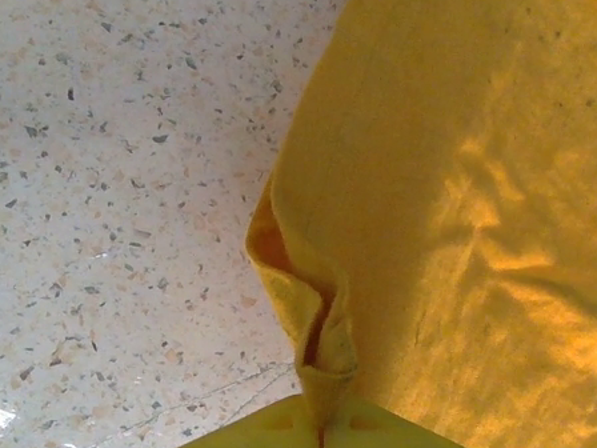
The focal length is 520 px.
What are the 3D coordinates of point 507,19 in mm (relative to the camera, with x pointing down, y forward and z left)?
(-76, 190, -77)

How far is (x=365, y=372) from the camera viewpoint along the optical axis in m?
0.180

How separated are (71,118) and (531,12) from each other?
0.545 feet

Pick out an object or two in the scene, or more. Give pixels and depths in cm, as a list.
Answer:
- t-shirt (515, 223): 19.3 cm

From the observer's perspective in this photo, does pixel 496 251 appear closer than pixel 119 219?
No

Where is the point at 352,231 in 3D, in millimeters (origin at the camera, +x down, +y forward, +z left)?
(3, 177, -19)

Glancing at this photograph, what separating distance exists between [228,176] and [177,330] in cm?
5.2

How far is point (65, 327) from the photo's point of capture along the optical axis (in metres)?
0.160

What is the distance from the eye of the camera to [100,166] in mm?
160

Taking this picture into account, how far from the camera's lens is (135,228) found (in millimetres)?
164

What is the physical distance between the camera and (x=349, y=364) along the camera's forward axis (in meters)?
0.097

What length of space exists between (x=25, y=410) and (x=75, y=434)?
0.016 metres

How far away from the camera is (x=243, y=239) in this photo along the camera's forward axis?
172mm

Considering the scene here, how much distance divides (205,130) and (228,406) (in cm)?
9.1

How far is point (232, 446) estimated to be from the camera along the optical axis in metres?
0.072

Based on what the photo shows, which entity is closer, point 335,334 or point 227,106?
point 335,334

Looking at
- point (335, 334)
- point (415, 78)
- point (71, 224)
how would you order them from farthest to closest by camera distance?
1. point (415, 78)
2. point (71, 224)
3. point (335, 334)

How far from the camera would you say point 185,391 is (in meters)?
0.169
